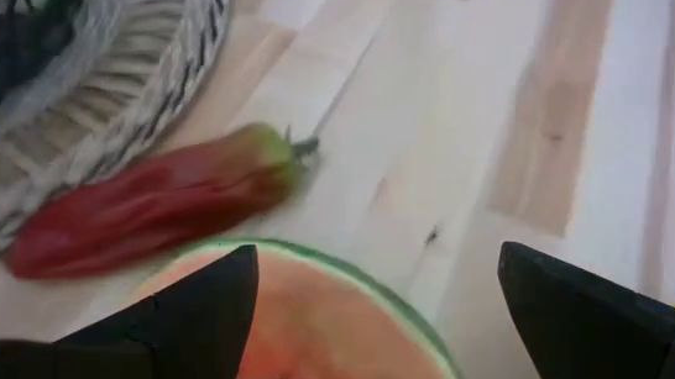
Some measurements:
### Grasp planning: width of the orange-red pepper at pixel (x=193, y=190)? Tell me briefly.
In reality, the orange-red pepper at pixel (x=193, y=190) is 3.9 centimetres wide.

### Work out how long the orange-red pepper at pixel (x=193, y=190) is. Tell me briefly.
Tip to tip, the orange-red pepper at pixel (x=193, y=190) measures about 14.0 centimetres.

